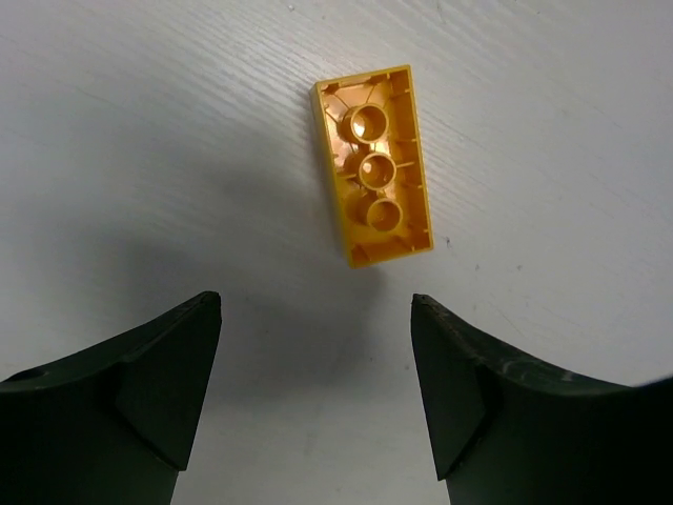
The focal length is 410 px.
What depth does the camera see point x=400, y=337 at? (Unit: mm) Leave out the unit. 185
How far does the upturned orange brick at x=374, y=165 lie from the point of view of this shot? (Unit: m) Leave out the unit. 0.147
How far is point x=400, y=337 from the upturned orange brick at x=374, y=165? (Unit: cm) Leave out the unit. 7.9
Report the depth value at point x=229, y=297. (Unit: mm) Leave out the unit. 169
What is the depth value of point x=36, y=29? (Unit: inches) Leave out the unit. 5.4
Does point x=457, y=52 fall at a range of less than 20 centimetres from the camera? Yes
